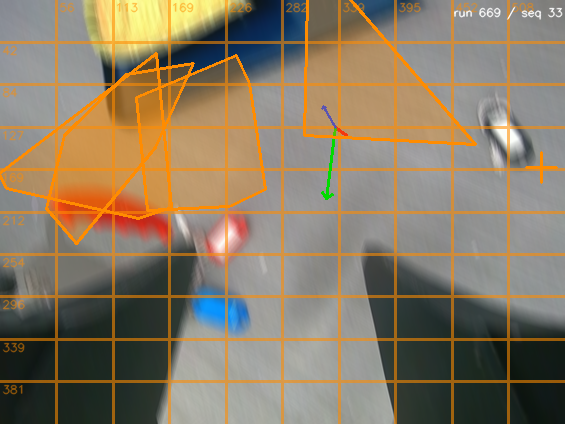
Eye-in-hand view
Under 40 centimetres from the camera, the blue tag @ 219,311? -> Yes
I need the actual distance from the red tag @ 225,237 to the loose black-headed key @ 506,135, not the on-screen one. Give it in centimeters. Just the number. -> 24.4
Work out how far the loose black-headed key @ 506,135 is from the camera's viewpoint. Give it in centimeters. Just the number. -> 26.8
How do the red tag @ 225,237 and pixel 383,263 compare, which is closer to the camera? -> pixel 383,263
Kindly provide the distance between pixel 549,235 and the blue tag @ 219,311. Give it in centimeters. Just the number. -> 26.3
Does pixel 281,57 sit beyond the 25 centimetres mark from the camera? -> Yes
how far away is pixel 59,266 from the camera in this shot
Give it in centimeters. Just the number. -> 19.7
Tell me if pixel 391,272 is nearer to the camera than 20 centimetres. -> Yes
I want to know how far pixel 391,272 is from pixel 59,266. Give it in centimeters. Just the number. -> 18.5
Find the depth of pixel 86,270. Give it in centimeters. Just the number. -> 20.9
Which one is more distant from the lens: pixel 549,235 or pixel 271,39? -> pixel 271,39
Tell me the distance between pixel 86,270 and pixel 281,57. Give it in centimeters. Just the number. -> 24.7
